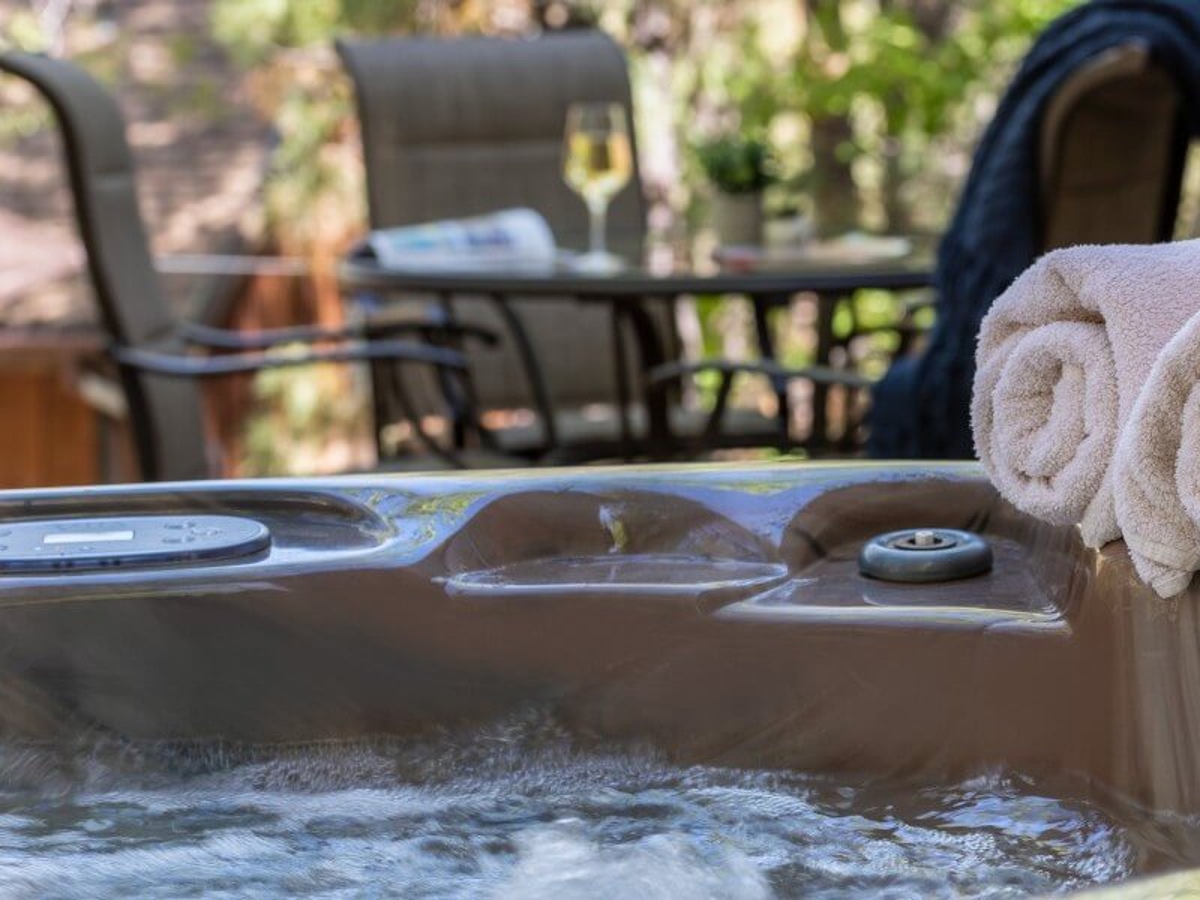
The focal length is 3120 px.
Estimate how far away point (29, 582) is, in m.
2.444
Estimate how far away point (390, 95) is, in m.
4.832
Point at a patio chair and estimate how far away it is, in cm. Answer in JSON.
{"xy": [504, 162], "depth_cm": 492.1}
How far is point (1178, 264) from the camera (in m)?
2.352
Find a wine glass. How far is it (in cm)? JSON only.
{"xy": [597, 168], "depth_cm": 425.5}
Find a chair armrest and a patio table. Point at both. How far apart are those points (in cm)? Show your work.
Chair armrest: at (282, 360), depth ≈ 379.8 cm
Patio table: at (656, 293), depth ≈ 393.9 cm
Offset in the image plane ≈ 45.5 cm
Depth offset = 393.9 − 379.8 = 14.1 cm
Straight-line distance = √(offset in the image plane² + depth offset²) = √(45.5² + 14.1²) = 47.6 cm
